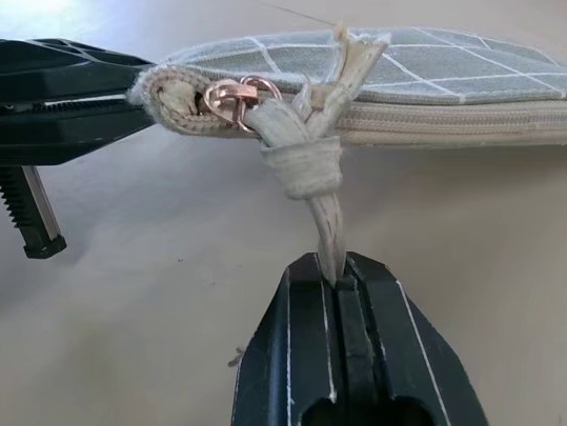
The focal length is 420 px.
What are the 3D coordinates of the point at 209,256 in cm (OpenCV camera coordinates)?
(-3.0, 1.8, 17.2)

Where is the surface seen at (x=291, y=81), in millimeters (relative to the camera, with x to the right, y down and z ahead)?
(2, -27, 89)

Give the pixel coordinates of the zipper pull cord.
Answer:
(308,160)

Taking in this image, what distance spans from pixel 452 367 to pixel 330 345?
1.8cm

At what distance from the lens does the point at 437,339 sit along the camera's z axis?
0.211ft

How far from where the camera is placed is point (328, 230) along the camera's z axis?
76 mm

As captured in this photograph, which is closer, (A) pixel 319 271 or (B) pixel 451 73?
(A) pixel 319 271

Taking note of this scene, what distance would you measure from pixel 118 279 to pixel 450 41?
0.168 meters

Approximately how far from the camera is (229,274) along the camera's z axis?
0.540 feet

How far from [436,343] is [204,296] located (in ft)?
0.362

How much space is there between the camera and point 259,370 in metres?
0.061

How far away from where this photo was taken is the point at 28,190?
0.498 ft

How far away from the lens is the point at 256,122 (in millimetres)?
78

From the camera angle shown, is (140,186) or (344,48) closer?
(344,48)

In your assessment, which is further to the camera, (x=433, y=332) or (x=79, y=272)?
(x=79, y=272)

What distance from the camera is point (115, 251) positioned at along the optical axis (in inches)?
7.08

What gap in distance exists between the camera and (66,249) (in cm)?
18.4

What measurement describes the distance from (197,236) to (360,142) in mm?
104
